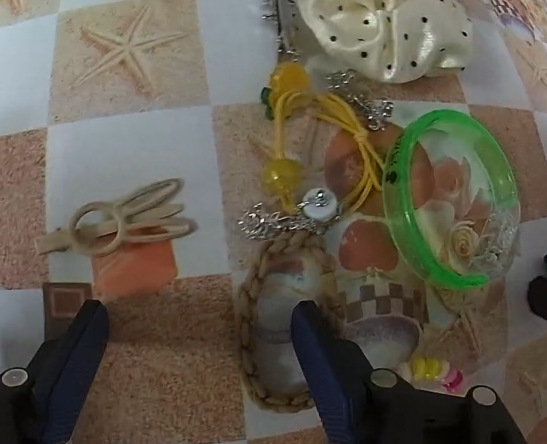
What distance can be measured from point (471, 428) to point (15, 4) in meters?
0.239

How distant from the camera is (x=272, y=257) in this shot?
12.9 centimetres

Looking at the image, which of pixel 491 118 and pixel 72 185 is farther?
pixel 491 118

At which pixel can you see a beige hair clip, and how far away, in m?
[115, 223], 0.119 m

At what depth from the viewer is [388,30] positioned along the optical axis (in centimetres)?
12.2

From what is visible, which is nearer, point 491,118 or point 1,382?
point 1,382

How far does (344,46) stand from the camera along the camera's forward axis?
124 millimetres

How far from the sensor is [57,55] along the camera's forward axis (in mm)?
124

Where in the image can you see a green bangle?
(451, 197)

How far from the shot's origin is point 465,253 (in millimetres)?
149

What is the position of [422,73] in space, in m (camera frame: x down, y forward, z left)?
(-0.061, 0.135, -0.066)

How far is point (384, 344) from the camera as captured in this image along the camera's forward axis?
0.134 m

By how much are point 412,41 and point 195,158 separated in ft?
0.320

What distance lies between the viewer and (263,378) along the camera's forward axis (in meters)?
0.122

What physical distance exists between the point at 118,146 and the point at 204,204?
0.039 m

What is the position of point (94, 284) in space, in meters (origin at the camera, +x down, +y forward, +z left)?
(0.023, 0.115, 0.062)

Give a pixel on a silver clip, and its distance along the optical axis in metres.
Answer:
(281, 8), 0.147 metres

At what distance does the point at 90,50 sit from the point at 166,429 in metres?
0.157

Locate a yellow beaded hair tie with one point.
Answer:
(313, 129)

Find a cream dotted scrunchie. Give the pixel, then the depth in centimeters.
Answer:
[389, 14], 12.1 centimeters

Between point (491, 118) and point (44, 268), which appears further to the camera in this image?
point (491, 118)

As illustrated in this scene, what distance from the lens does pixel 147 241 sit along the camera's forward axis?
121mm
